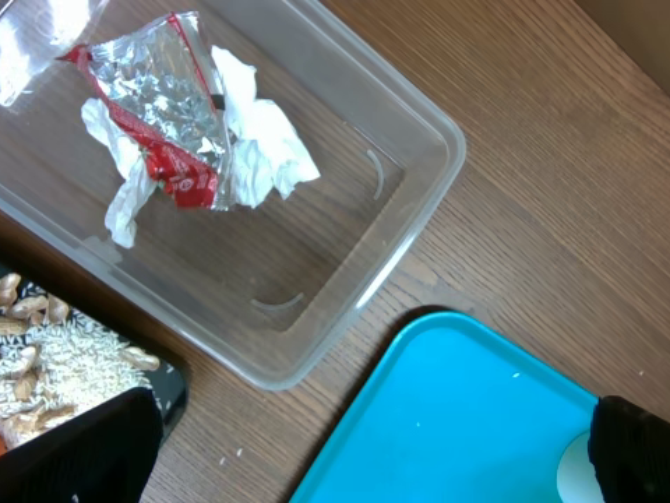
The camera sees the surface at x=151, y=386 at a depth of 33.6 cm.
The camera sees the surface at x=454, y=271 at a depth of 35.8 cm.
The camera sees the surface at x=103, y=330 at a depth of 33.3 cm.
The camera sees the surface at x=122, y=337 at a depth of 33.6 cm.
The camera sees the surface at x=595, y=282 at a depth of 36.7 cm.
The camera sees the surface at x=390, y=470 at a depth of 35.2 cm.
